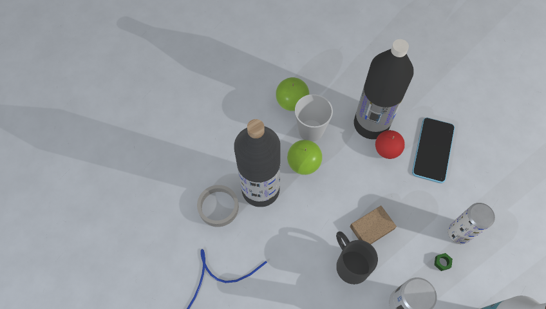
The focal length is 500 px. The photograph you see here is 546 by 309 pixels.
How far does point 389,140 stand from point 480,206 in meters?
0.244

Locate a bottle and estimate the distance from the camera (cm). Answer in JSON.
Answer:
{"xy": [384, 90], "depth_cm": 100.2}

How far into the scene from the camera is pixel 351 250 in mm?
1070

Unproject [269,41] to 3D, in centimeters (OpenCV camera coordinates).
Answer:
(-0.9, -30.0, 132.0)

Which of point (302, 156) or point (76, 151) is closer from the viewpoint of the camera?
point (302, 156)

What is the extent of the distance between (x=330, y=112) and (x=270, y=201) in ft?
0.794

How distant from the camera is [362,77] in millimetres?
1272

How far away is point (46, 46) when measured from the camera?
4.325 feet

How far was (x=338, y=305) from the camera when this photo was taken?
1041 mm

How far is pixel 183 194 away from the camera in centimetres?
114.5

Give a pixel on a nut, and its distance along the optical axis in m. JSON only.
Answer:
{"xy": [447, 259], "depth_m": 1.070}

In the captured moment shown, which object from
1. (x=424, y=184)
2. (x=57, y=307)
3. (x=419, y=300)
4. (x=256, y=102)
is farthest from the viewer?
(x=256, y=102)

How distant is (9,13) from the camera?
1.364m

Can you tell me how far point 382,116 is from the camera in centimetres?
109.6

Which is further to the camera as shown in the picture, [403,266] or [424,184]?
[424,184]

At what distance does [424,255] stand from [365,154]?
0.265 m

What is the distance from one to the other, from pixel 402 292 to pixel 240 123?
1.788ft

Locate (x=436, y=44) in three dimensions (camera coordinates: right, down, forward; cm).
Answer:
(43.0, -28.9, 131.3)

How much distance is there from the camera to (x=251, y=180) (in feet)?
3.234

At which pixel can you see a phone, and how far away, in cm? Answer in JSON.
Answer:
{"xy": [433, 150], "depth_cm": 117.8}
